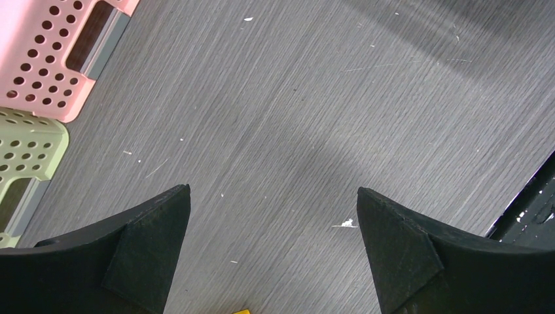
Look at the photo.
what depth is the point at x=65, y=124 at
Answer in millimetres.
Maybe 325 millimetres.
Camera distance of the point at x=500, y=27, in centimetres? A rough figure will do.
About 24 centimetres.
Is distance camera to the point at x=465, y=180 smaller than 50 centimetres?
yes
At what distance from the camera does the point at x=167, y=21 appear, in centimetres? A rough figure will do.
The camera is 30 centimetres from the point at x=167, y=21.
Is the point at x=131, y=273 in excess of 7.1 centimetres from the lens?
yes
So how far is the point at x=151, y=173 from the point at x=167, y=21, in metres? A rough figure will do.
0.16 metres or so.
